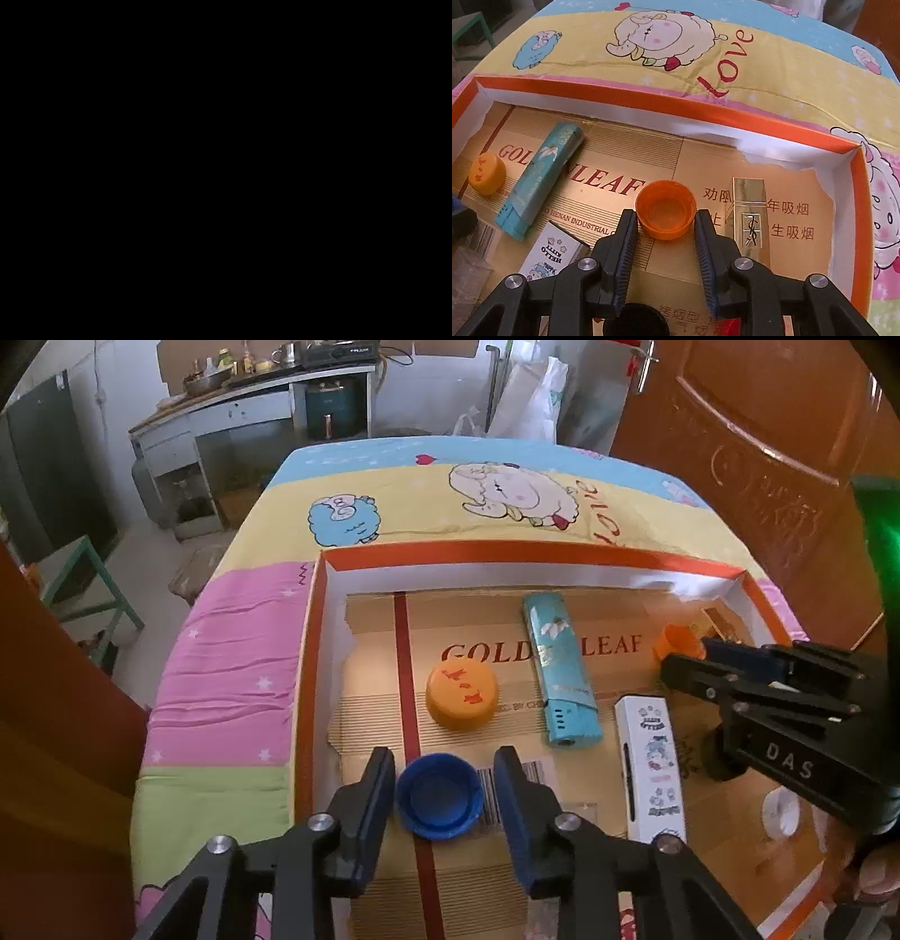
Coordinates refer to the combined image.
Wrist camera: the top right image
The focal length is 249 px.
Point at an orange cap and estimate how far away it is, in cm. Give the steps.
Location: (667, 208)
Edges: (656, 180), (678, 238)
Span in pixels = sqrt((678 - 656)^2 + (238 - 180)^2) = 62 px
Physical span: about 3.1 cm
Distance from the camera = focal length * physical span / span in pixels = 249 * 3.1 / 62 = 12.4 cm
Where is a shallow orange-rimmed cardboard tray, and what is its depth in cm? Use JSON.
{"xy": [656, 106], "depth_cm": 14.1}
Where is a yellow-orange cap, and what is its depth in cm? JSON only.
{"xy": [487, 174], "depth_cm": 12.9}
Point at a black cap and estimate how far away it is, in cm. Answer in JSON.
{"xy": [636, 334], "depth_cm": 8.8}
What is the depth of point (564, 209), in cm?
12.9
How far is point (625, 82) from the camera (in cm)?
19.1
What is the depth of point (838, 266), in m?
0.10
